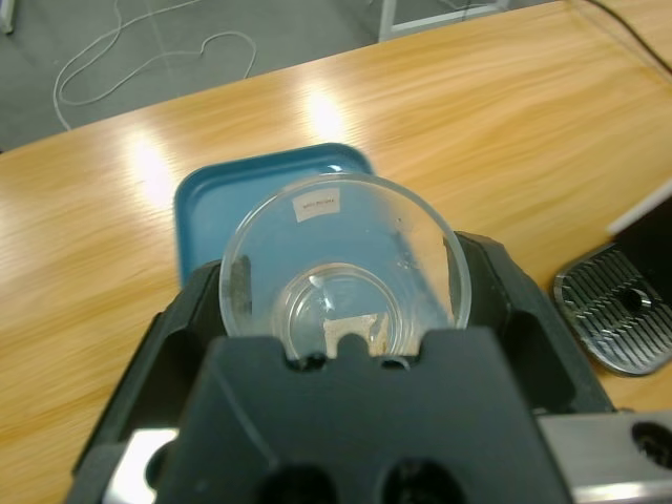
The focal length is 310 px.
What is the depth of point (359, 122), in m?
0.315
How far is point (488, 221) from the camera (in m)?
0.268
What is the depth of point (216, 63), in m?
1.504
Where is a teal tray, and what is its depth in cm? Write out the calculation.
Position in the image: (215, 201)
Edges: (175, 235), (332, 143)
Apparent span = √((332 - 175)² + (235 - 143)²) = 182 px
Actual span ≈ 15.6 cm
Distance = focal length × actual span / apparent span = 310 × 15.6 / 182 = 26.6 cm
